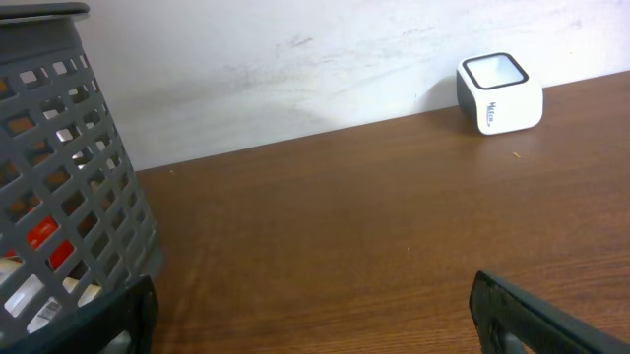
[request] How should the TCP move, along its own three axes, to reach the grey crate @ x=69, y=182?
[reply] Left 19.9 centimetres, down 4.3 centimetres and forward 15.6 centimetres
